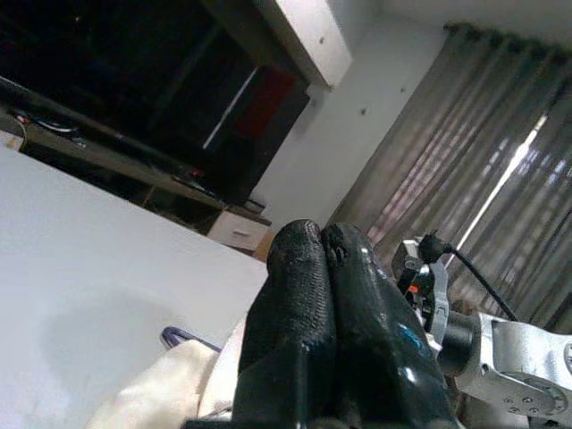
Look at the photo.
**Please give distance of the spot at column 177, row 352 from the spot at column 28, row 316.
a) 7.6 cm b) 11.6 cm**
b

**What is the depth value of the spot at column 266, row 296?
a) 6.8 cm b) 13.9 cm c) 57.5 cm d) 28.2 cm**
a

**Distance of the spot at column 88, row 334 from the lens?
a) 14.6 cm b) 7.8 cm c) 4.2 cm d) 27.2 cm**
d

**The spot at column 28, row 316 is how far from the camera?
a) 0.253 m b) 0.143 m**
a

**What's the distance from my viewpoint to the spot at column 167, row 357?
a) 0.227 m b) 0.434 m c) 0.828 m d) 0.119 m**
a

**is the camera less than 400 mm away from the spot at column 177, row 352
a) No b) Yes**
b

